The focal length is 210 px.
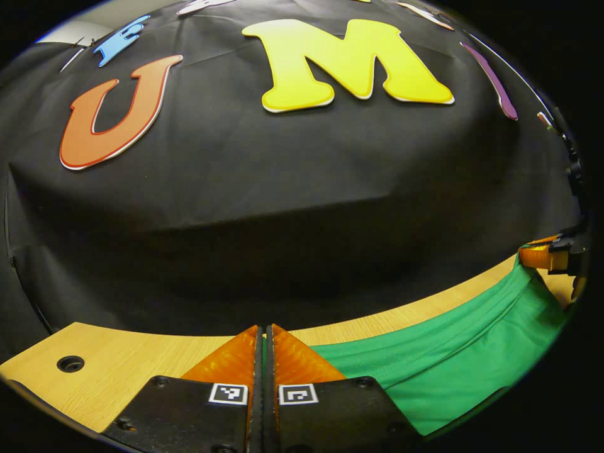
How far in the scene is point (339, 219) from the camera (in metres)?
0.268

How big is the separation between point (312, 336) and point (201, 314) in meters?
0.179

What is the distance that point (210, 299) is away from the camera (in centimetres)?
26.6

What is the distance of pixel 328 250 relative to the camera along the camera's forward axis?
0.279 meters

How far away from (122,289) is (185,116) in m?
0.350

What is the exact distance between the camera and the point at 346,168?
10.18 inches

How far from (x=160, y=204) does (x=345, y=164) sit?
265 mm

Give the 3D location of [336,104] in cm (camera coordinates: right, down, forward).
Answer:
(6.1, -21.1, 25.5)

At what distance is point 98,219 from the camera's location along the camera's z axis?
20.7 centimetres

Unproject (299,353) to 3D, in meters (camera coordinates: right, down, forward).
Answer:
(0.002, 0.077, 0.088)

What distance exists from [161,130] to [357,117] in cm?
29.5

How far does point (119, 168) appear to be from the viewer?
207 millimetres

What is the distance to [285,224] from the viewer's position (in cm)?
26.2

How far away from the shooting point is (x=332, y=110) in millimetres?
254

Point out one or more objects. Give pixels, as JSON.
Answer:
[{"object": "green shirt", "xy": [452, 352]}, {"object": "wooden table", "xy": [119, 365]}]
